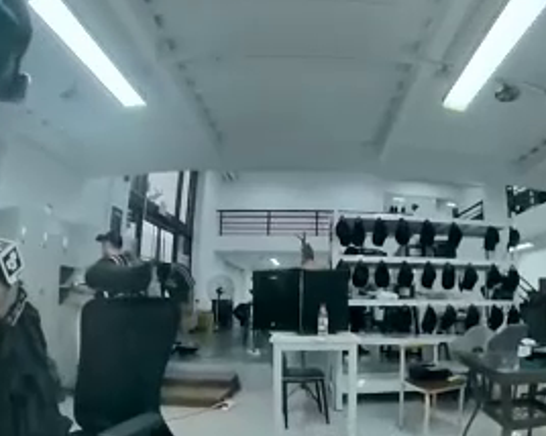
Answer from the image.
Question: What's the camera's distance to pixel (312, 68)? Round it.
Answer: 107 inches

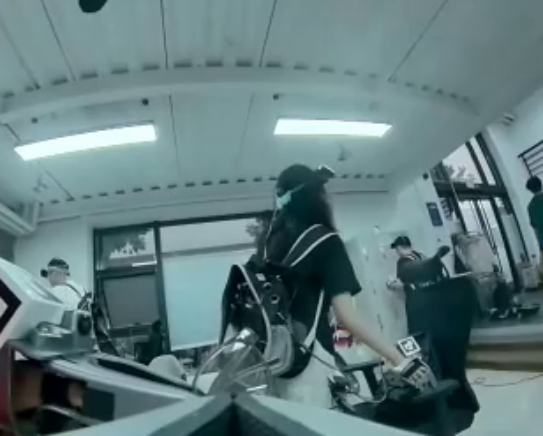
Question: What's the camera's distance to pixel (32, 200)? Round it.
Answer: 119 inches

